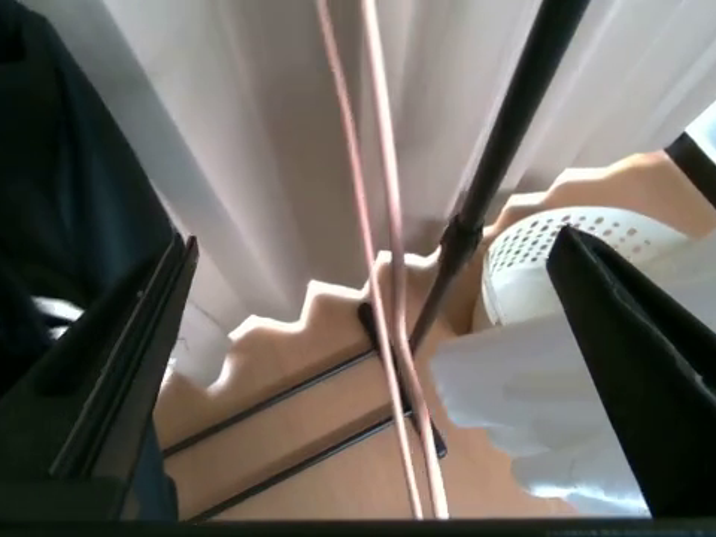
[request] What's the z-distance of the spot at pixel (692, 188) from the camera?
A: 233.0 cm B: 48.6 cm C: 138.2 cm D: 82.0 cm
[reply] C
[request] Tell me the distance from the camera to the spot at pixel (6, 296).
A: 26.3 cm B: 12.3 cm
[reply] A
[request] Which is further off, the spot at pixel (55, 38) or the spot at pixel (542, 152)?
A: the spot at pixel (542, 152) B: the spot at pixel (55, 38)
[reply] A
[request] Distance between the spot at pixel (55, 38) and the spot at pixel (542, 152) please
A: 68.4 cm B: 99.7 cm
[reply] B
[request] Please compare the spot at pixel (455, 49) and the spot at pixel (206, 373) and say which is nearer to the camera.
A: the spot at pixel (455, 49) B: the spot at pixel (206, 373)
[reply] A
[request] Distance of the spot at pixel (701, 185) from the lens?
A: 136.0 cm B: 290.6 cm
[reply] A
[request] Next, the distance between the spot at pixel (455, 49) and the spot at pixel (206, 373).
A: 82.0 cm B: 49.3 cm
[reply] A
